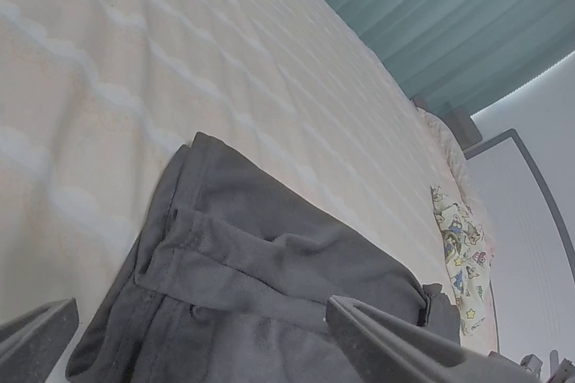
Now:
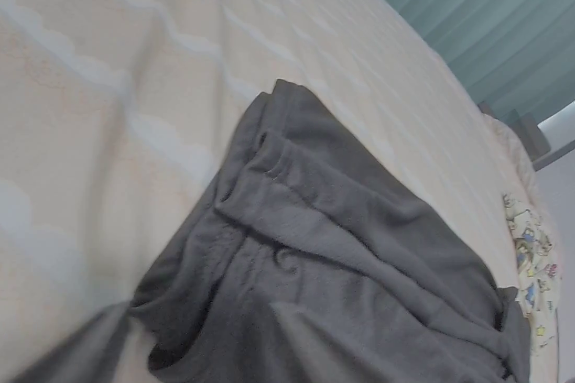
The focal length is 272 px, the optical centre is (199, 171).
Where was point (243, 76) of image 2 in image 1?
[166, 125]
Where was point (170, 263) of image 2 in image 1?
[98, 331]
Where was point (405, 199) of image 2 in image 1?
[323, 226]
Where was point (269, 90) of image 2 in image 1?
[189, 143]
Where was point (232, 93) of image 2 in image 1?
[154, 147]
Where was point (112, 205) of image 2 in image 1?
[45, 286]
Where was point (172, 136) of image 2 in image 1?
[93, 208]
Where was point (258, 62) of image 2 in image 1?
[182, 104]
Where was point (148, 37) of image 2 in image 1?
[68, 95]
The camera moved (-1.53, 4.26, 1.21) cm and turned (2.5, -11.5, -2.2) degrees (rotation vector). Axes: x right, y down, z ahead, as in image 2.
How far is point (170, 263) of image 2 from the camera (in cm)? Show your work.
In image 1: (98, 331)
Lens distortion: too large to triangulate
Estimated depth ≈ 10.5 cm
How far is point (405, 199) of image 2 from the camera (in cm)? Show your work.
In image 1: (323, 226)
Lens distortion: too large to triangulate
Estimated depth ≈ 19.5 cm
